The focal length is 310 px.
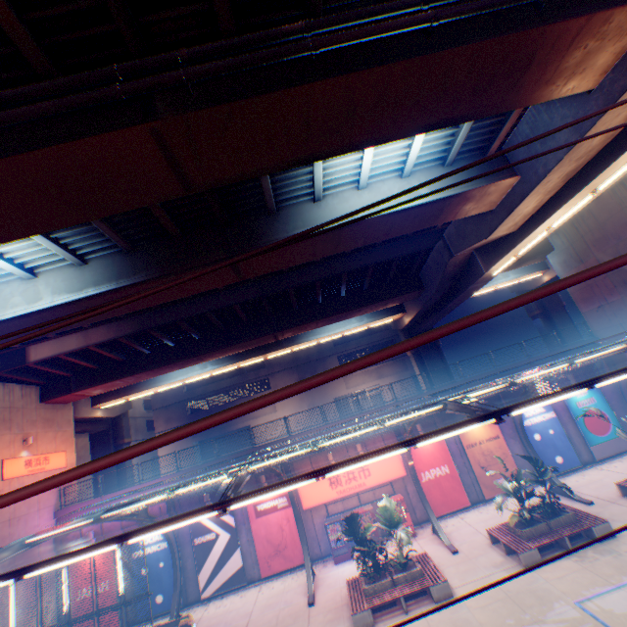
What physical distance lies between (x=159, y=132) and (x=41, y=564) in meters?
9.62

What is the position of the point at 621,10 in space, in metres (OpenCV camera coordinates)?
(6.68, -6.57, 6.79)

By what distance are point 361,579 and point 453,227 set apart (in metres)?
17.3

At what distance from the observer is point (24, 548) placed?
31.7ft

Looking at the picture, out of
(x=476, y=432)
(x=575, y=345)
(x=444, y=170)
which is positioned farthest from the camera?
(x=575, y=345)

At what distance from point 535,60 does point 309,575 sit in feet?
71.4

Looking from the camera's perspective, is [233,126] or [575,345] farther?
[575,345]

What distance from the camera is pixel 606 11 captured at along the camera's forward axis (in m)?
6.73

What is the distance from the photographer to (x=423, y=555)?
14289 millimetres

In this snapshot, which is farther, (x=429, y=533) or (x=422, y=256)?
(x=422, y=256)

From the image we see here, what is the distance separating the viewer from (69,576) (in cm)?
1501

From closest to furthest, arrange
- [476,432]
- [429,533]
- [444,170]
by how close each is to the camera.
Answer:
[444,170], [429,533], [476,432]

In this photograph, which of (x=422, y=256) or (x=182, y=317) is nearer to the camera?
(x=182, y=317)

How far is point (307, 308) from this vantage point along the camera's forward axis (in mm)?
22359

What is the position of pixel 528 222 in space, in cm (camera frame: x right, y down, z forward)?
(955, -402, 1392)

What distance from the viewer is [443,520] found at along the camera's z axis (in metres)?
18.5

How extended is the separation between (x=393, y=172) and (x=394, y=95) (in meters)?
5.18

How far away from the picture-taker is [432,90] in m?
7.27

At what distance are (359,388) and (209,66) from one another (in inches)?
1542

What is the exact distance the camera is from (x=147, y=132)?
20.4 ft

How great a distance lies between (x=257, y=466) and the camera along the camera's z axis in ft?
33.4

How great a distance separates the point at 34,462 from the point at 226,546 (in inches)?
499

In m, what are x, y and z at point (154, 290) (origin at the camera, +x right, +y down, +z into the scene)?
(-1.17, -0.17, 2.30)
